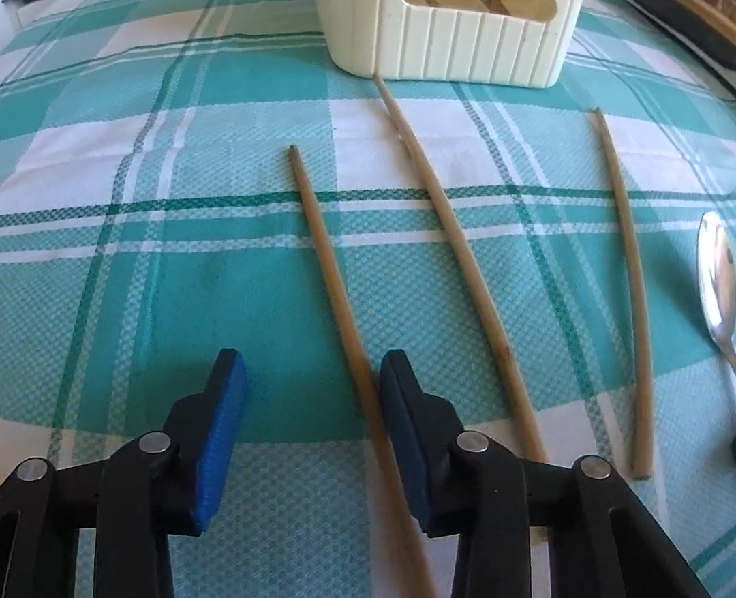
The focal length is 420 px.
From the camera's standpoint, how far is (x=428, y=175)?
0.174m

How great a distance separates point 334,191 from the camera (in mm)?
169

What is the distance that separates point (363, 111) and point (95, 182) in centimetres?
14.0

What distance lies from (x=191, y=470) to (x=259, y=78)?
0.715ft

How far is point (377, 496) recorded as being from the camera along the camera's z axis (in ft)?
0.363

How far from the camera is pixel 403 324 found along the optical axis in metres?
0.140

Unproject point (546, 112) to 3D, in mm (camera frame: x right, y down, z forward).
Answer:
(114, -110, 226)

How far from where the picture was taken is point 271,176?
0.171 meters

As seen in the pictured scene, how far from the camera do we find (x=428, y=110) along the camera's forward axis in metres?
0.209

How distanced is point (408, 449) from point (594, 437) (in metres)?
0.076

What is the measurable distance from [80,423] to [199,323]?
5.4 centimetres

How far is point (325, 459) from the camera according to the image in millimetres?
115

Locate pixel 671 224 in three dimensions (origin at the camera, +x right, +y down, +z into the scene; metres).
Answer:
(0.170, -0.035, 0.186)

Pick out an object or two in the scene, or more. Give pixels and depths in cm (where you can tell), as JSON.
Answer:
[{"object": "cream utensil holder", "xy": [449, 9], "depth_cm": 18.8}, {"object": "steel spoon", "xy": [718, 283]}]

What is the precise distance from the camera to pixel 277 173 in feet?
0.566

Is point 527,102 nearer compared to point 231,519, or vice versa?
point 231,519

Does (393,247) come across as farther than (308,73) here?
No

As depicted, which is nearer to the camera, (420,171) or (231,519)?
(231,519)
